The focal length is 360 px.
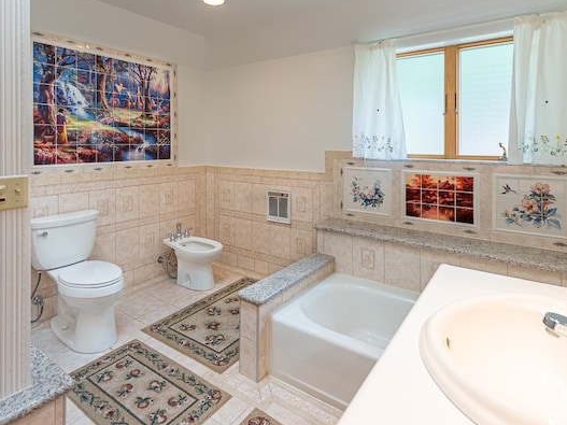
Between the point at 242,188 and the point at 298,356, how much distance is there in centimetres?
199

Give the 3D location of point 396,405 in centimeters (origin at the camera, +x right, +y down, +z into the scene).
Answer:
(22, 38, 71)

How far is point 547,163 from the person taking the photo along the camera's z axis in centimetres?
218

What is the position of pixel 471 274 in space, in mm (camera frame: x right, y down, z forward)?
(765, 254, 1503)

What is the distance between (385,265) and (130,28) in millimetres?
2895

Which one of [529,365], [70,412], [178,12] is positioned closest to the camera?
[529,365]

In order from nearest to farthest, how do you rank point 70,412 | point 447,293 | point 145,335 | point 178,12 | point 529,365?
point 529,365 → point 447,293 → point 70,412 → point 145,335 → point 178,12

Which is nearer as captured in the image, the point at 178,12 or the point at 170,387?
the point at 170,387

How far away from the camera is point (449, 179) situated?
8.39ft

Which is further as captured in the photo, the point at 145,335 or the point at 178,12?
the point at 178,12

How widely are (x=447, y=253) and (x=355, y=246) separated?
0.63 m

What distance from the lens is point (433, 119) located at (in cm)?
265

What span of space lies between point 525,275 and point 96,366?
2610 mm

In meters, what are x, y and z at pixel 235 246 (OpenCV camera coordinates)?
(-0.52, 0.36, 3.76)

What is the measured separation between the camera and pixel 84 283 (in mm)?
2243

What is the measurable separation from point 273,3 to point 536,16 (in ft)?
5.80

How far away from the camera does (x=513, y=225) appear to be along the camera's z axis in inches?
93.8

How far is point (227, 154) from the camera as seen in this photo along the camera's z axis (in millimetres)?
3731

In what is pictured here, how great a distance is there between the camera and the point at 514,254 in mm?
2218

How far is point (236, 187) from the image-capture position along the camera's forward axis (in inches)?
145

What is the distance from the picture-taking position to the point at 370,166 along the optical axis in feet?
9.37

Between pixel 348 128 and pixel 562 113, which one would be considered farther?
pixel 348 128

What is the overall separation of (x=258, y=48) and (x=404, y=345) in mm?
3102
